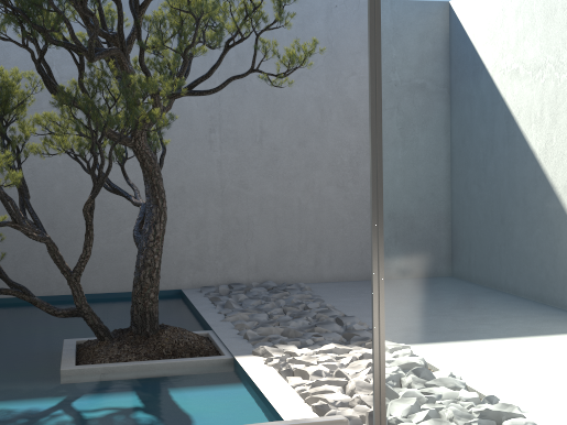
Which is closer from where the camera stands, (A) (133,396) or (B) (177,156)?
(A) (133,396)

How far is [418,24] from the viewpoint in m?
3.45

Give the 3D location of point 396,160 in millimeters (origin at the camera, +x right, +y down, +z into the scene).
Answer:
(405, -187, 3453)

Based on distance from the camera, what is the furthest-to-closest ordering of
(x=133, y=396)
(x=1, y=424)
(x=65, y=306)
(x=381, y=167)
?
1. (x=65, y=306)
2. (x=133, y=396)
3. (x=1, y=424)
4. (x=381, y=167)

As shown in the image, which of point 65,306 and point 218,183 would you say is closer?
point 65,306

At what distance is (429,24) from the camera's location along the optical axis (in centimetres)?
346

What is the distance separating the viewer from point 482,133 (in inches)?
138

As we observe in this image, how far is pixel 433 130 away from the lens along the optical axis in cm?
347

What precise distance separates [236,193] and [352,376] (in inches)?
165

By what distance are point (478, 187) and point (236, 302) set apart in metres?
4.86

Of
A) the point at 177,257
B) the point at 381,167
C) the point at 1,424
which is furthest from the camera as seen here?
the point at 177,257

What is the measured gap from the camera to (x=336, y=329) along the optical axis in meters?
6.70

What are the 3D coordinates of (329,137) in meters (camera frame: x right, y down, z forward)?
(0.45, -0.73, 9.42)

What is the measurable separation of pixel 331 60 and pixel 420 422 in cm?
628

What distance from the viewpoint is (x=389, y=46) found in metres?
3.43

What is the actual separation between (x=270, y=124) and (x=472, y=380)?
5.99 metres

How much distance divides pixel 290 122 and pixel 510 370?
6.00 m

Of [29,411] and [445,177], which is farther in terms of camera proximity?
[29,411]

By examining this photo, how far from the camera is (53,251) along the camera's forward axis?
6067mm

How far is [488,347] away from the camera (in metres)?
3.56

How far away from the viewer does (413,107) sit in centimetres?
346

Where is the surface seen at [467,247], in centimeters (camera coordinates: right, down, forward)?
(67, 13, 352)

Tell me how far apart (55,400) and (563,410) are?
274 cm
